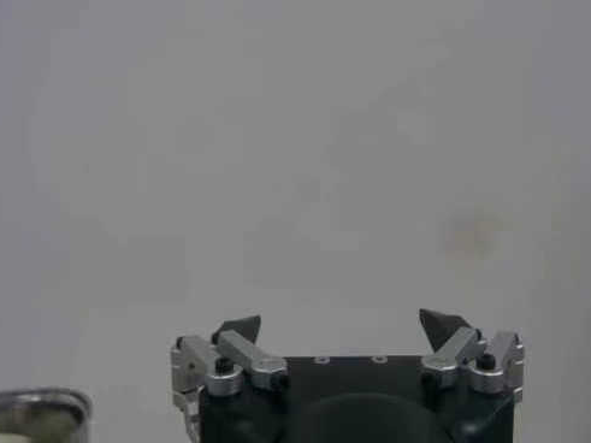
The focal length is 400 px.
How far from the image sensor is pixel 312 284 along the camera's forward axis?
1.883 ft

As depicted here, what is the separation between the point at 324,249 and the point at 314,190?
0.283 ft

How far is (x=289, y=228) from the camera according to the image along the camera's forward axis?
1.901 feet

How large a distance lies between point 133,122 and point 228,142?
0.438 feet

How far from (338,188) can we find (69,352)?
454mm

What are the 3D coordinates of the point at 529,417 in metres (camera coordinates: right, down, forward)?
(0.327, 0.274, 0.523)

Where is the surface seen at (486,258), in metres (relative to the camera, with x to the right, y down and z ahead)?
(0.268, 0.051, 0.535)

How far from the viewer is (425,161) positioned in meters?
0.550

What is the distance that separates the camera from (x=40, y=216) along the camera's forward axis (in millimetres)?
576

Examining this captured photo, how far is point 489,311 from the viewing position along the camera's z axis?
534 millimetres

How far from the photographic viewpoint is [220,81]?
57.1 cm

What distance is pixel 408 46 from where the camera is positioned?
0.556 metres

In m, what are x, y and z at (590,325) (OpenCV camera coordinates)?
(0.406, 0.143, 0.511)

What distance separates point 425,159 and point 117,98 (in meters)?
0.439

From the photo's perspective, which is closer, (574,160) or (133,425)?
(574,160)

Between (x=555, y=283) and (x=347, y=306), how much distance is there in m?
0.290

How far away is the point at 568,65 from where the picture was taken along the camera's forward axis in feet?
1.706

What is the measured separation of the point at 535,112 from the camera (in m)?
0.527

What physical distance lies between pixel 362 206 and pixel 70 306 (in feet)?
1.447
